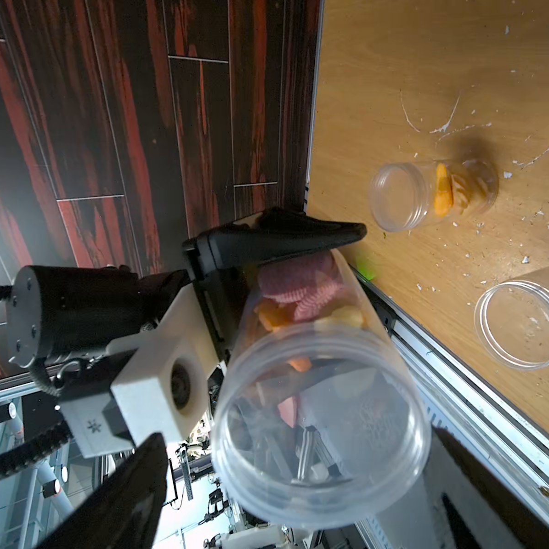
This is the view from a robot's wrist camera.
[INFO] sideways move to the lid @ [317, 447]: right by 7 mm
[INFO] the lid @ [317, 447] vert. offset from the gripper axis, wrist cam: up by 2 mm
